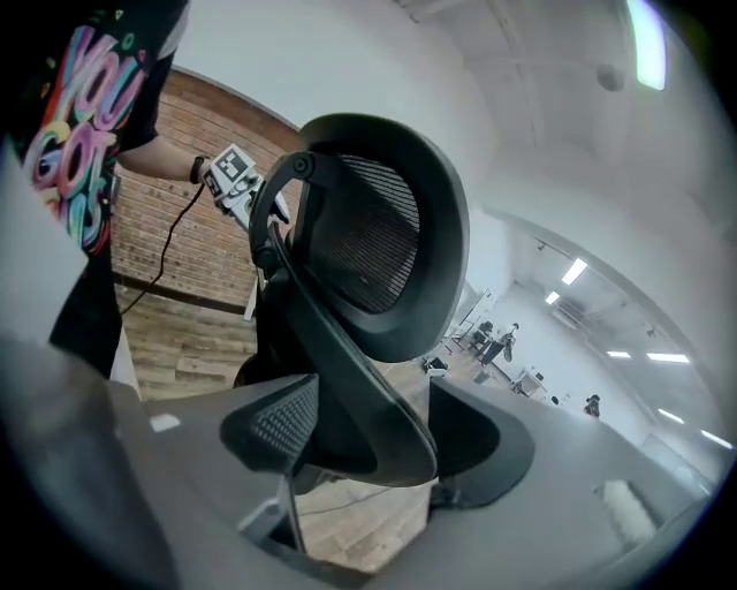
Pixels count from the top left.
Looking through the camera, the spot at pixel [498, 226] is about 230 cm away.
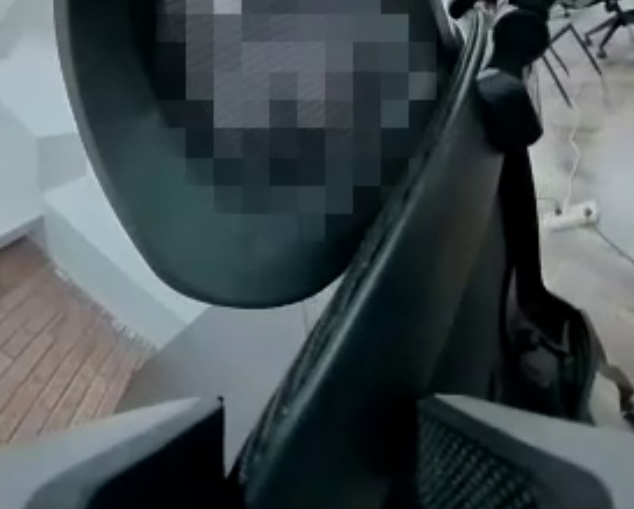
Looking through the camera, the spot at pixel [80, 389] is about 97 cm away.
